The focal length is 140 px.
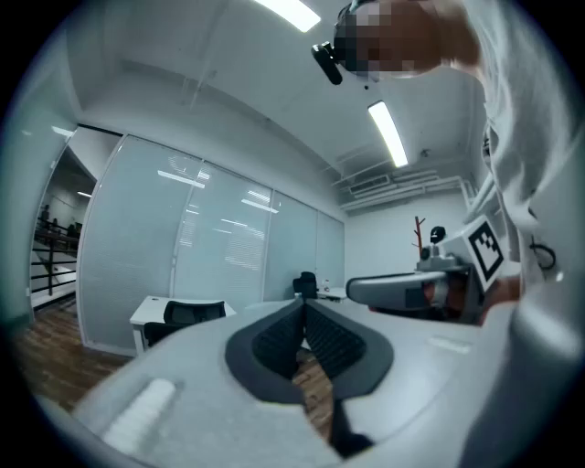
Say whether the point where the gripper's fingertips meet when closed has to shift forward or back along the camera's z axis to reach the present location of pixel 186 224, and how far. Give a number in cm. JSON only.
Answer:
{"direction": "forward", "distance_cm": 121.4}

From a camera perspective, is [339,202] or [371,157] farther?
[339,202]

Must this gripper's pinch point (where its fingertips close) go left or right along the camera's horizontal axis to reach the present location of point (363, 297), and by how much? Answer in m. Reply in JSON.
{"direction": "right", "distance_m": 0.061}

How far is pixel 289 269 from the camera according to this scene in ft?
7.489

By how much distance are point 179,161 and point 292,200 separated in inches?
73.45

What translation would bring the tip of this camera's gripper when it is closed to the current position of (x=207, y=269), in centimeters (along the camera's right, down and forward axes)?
(-104.5, 37.0, 131.8)

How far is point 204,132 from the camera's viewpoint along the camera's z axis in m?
1.484

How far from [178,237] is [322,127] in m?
2.676

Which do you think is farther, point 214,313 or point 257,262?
point 257,262

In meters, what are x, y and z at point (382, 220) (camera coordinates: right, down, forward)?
(2.127, -0.306, 3.033)

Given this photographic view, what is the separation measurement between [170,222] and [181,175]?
0.581m

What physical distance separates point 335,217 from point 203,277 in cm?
308.7

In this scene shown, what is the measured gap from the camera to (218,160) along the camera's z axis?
164.0 centimetres

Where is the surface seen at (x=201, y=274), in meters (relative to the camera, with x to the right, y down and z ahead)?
(-1.081, 0.479, 1.372)

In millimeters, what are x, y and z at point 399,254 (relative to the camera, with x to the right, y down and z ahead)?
(2279, 467, 2570)

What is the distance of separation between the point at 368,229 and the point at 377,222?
275 millimetres

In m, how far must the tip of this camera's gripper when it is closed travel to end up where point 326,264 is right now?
2.979

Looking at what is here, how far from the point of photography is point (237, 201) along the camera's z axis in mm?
1800

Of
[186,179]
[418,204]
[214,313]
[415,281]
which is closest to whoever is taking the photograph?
[415,281]

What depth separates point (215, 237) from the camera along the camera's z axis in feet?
5.071

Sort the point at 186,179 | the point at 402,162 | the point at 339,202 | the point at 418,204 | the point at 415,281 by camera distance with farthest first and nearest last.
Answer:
the point at 339,202, the point at 418,204, the point at 402,162, the point at 186,179, the point at 415,281

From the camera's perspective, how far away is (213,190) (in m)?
1.580

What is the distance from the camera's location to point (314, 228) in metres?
2.864

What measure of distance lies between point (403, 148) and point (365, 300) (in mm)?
2428

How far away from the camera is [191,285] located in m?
1.274

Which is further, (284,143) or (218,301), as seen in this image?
(284,143)

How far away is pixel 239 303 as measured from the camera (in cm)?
162.5
